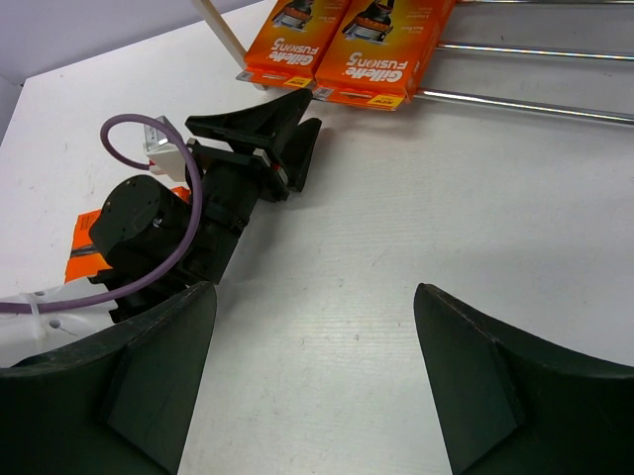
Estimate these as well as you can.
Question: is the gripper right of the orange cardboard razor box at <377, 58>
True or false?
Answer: false

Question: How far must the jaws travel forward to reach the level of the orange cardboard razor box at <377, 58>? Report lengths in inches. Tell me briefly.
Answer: 11.3 inches from the fingertips.

